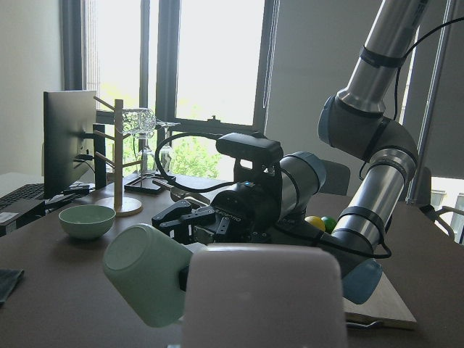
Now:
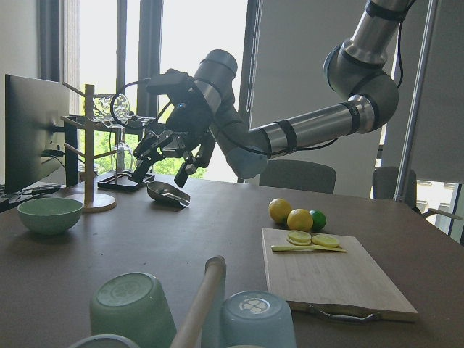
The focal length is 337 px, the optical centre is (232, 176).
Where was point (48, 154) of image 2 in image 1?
[79, 159]
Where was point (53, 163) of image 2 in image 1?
[83, 166]
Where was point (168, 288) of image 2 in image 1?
hidden
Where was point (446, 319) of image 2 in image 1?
[442, 327]
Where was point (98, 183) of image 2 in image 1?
[125, 186]
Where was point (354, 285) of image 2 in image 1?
hidden
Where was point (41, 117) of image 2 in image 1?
[73, 126]
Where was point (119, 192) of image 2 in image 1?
[144, 195]
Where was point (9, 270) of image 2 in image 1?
[56, 275]
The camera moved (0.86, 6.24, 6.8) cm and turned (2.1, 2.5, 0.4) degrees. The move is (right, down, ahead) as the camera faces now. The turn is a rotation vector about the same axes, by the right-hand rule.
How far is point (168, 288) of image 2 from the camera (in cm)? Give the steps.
Match in image 1: hidden, so can't triangulate
Depth by eye ~ 58.0 cm
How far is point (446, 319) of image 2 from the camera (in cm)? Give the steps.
Match in image 1: (442, 327)
Lens distortion: small
With the camera's turn undone = (442, 327) rotated by (-2.1, -2.5, -0.4) degrees = (427, 337)
Disparity in x = 427 - 446 = -19 px
Pixels from centre = 427 - 232 = 195 px
Depth = (focal length * move right - pixels from centre * move ahead) / disparity = (337 * 0.86 - 195 * 6.8) / (-19) = (289.82 - 1326) / (-19) = -1036.18 / (-19) = 54.5 cm
